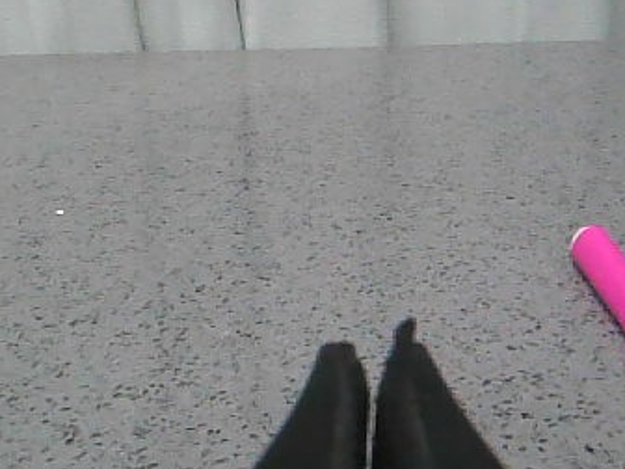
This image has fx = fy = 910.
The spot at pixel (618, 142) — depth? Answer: 0.452 m
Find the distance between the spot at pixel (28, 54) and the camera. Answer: 0.664 m
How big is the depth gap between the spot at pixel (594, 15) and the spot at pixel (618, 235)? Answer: 0.262 m
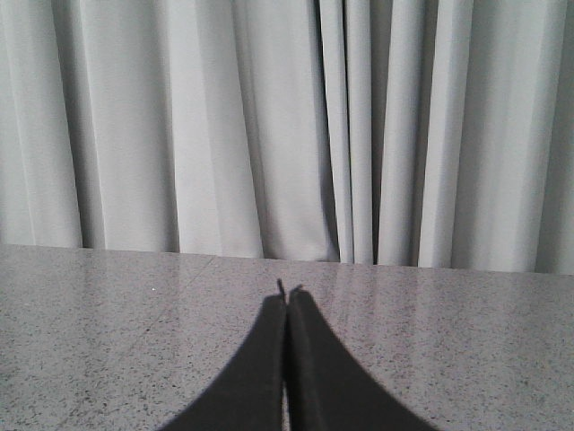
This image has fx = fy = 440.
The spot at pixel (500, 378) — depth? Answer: 0.358 m
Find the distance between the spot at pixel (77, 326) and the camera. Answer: 0.438 m
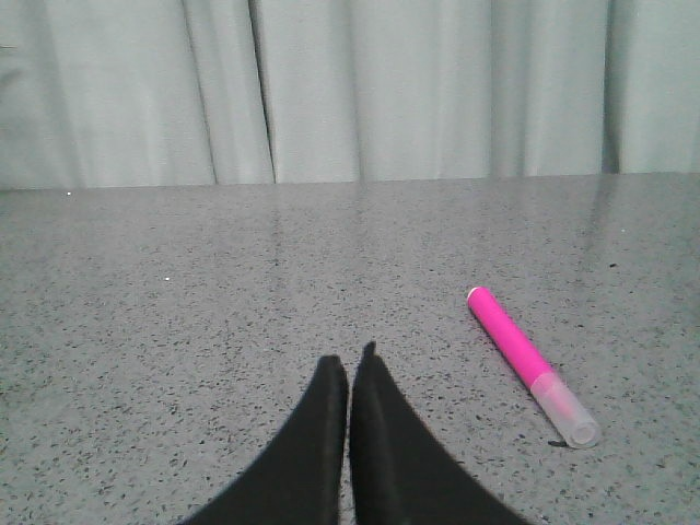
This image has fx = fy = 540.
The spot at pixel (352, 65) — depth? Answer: 0.631 m
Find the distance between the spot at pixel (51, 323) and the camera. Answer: 0.350 m
